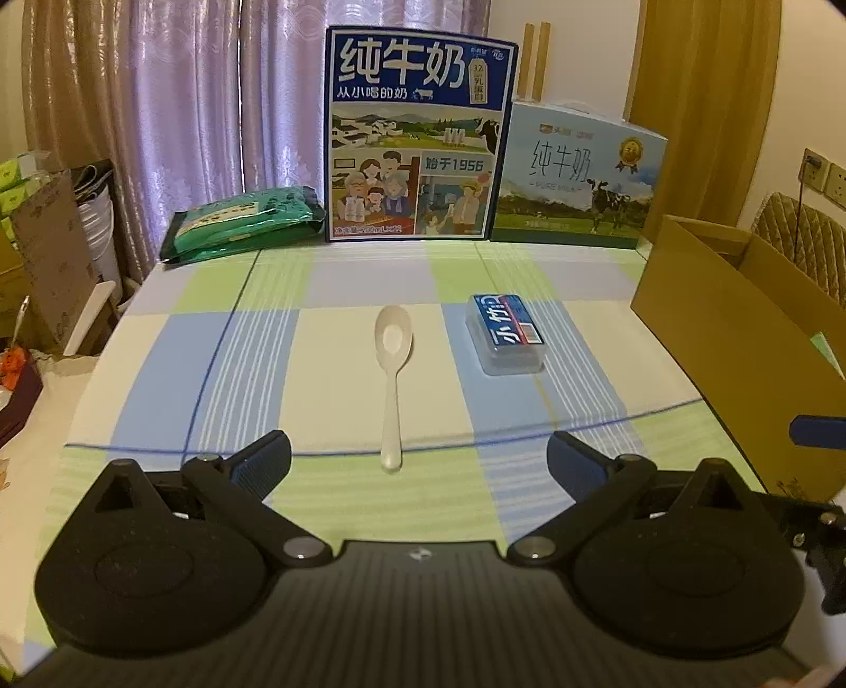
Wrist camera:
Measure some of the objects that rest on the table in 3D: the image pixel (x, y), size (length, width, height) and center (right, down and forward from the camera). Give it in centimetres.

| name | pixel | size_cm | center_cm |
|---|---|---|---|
| white spoon | [393, 335] | [15.0, 3.3, 1.9] | [-2.2, 2.8, 31.2] |

